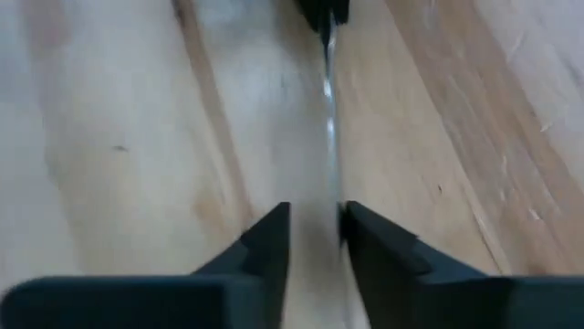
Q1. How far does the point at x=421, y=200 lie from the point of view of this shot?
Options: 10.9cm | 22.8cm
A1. 10.9cm

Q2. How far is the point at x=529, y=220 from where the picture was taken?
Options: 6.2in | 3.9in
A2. 3.9in

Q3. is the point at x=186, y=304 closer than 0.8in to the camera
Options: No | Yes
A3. No

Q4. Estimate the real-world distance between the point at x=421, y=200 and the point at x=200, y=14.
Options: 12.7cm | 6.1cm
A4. 12.7cm

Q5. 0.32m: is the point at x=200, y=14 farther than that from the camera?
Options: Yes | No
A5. No

